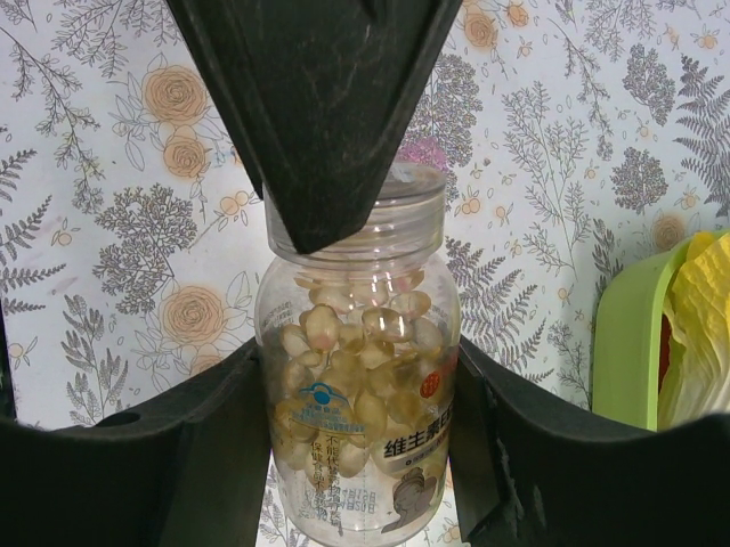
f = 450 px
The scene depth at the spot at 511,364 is 36 cm.
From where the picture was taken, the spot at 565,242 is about 38 cm away.
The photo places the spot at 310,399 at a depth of 10 cm.
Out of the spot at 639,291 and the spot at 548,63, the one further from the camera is the spot at 548,63.
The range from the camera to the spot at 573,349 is 38 cm.
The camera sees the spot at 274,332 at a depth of 10 cm.
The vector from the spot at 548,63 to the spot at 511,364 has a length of 25 cm.
